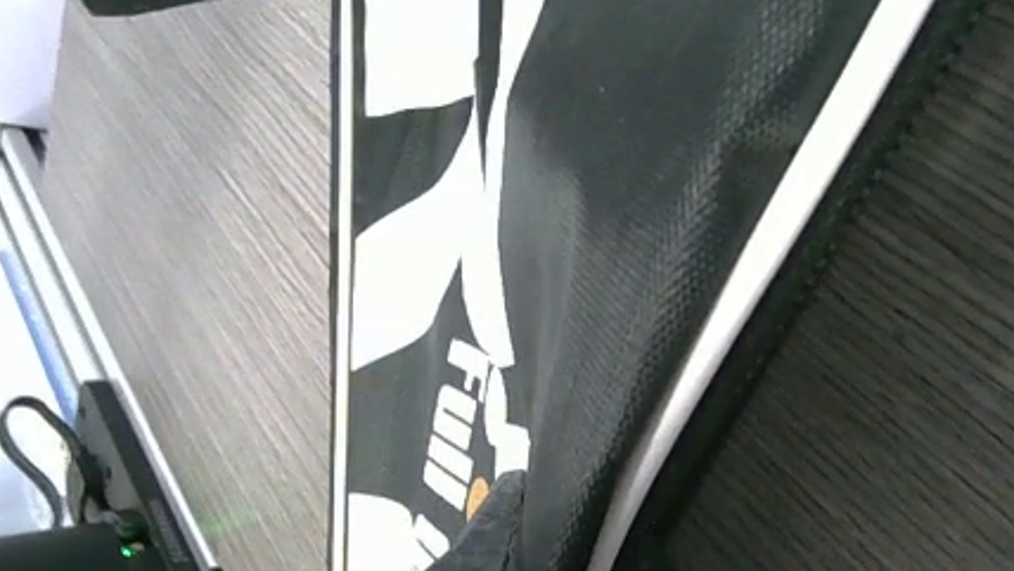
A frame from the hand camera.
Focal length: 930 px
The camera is 5.0 inches above the tabletop.
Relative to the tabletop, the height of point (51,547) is 1.7 inches.
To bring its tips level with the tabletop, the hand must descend 1.1 inches.
